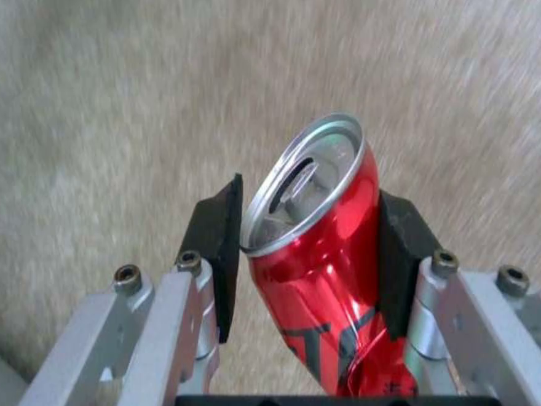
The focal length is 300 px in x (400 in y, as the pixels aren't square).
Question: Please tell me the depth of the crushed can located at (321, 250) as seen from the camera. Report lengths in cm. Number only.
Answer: 10.5

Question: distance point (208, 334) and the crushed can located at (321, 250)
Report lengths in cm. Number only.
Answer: 4.3

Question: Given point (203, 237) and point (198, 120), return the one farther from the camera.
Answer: point (198, 120)

